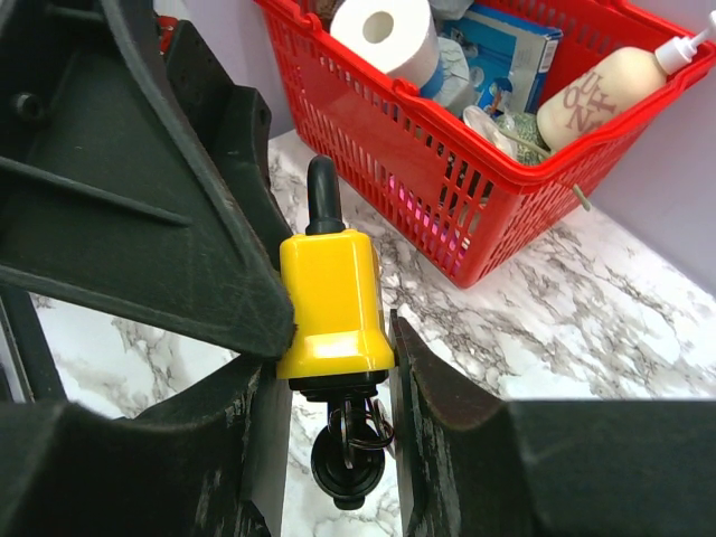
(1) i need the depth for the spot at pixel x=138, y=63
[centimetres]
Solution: 9.7 centimetres
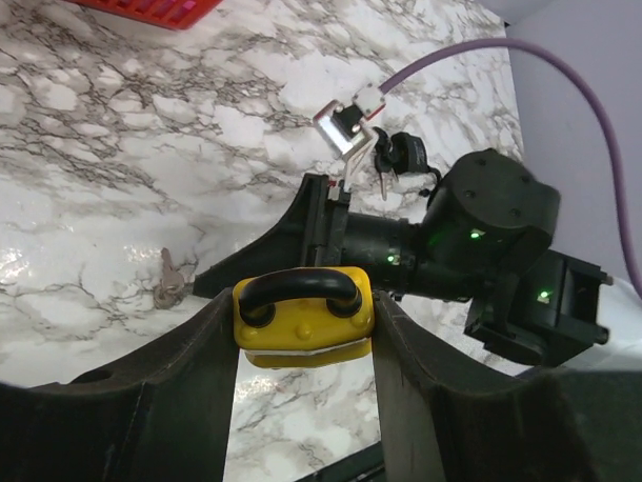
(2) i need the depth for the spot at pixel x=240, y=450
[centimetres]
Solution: 37.4 centimetres
